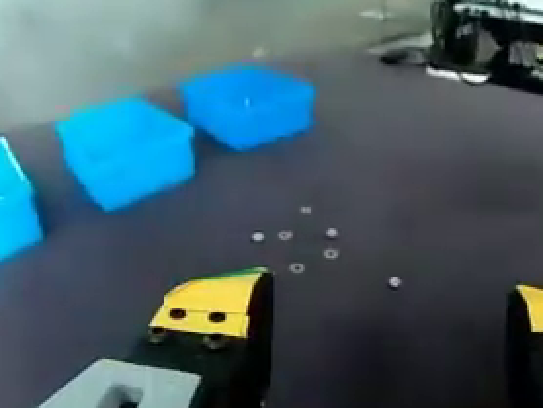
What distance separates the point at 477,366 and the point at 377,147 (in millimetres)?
320

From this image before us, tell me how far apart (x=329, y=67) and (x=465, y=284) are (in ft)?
2.193

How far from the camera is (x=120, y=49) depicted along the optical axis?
667mm

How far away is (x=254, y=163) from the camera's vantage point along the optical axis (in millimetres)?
474

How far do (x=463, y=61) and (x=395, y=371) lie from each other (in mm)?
708

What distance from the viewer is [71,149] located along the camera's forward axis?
0.411 meters

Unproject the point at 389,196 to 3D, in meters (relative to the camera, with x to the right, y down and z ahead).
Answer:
(0.112, -0.007, 0.385)

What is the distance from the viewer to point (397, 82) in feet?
2.299

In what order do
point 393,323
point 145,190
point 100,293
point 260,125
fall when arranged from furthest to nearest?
point 260,125
point 145,190
point 100,293
point 393,323

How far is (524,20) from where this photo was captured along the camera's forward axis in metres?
0.616

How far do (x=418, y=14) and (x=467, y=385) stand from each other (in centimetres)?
125.0

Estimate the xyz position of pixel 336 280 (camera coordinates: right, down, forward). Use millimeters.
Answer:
(45, 56, 298)

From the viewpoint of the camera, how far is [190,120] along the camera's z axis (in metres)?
0.588

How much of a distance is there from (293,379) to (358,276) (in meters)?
0.101

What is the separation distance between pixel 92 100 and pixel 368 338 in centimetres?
62.3

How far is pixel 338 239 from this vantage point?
0.340 metres

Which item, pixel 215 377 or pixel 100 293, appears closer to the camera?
pixel 215 377

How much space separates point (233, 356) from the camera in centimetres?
8.4

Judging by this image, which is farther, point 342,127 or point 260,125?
point 342,127

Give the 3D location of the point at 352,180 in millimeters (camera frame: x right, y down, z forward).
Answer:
(83, -24, 419)

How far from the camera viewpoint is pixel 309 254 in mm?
327

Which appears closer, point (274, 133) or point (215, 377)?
point (215, 377)

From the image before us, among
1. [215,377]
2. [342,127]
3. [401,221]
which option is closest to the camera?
[215,377]
